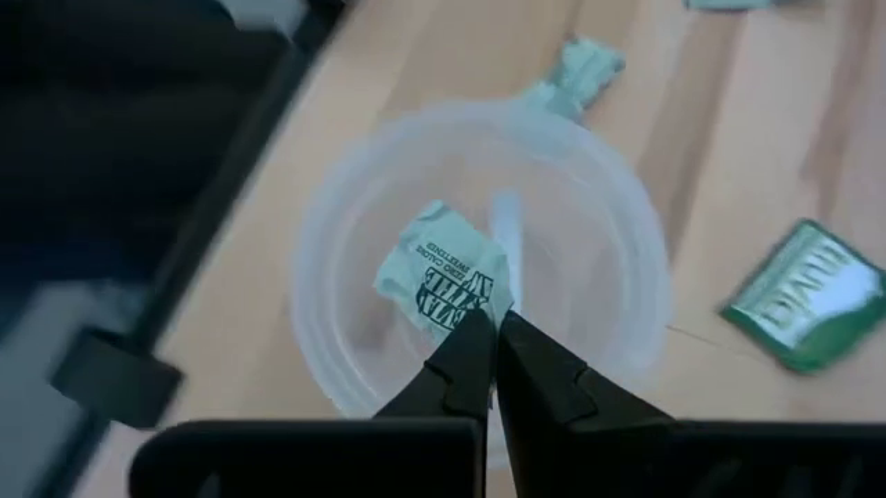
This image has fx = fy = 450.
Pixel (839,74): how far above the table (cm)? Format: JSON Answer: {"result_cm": 0.0}
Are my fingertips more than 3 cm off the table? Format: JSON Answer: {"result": true}
